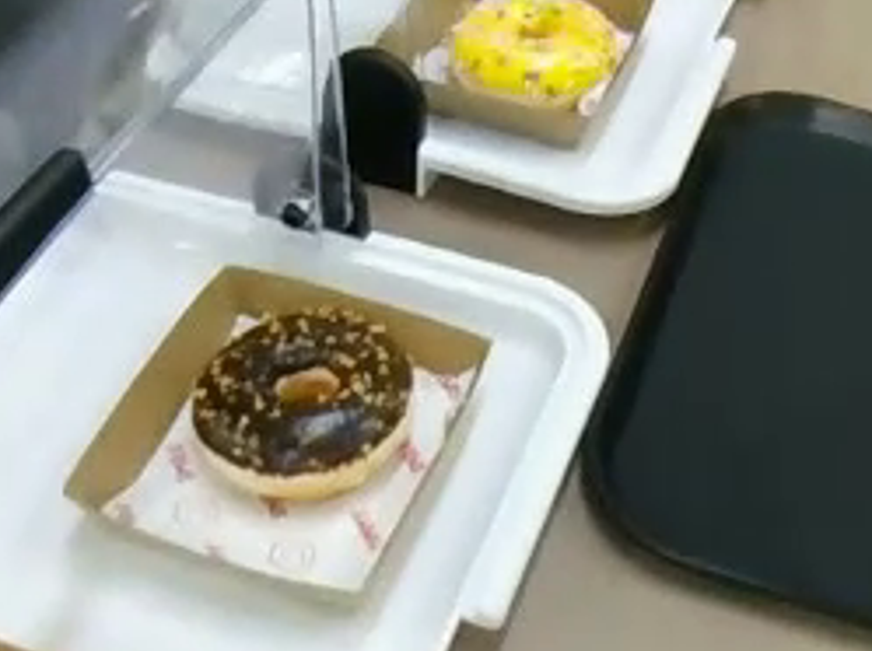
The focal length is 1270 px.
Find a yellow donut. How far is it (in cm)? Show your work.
Location: (537, 43)
Edge pixels: (452, 30), (613, 62)
Size in the image = √((613 - 452)² + (62 - 30)²) = 164 px
Physical size ≈ 9.2 cm
Depth = focal length · physical size / size in the image = 1270 · 9.2 / 164 = 71.2 cm
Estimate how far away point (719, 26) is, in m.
0.722
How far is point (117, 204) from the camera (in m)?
0.615
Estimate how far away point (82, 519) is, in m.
0.508
